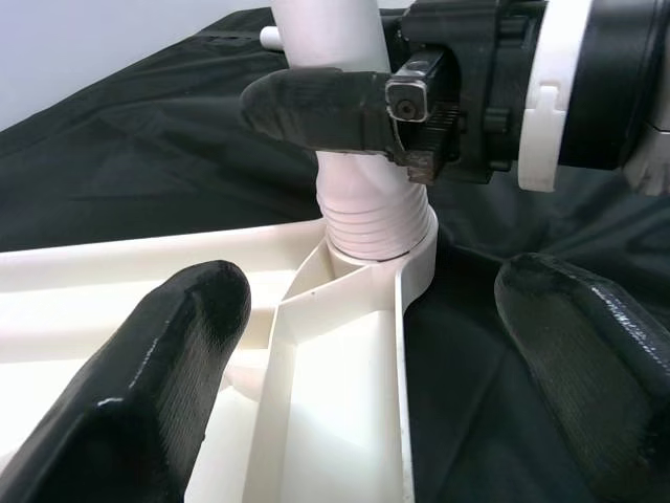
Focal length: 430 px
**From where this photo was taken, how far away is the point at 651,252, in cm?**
roughly 22.2cm

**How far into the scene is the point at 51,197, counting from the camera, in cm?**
roughly 38.1cm

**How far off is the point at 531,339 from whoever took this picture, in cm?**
roughly 8.7cm

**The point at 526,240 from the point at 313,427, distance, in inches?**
roughly 6.2in

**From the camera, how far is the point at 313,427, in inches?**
roughly 7.0in

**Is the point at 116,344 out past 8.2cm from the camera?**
no

